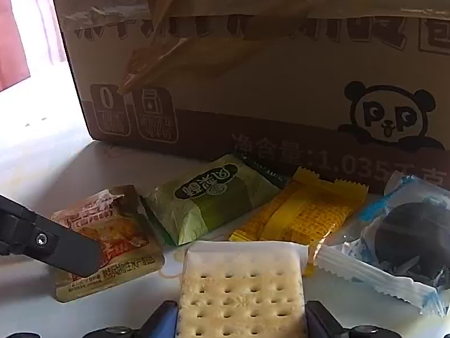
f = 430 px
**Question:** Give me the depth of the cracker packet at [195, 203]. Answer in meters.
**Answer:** I'd estimate 0.223 m.

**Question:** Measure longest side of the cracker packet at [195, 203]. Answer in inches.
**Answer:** I'd say 2.4 in.

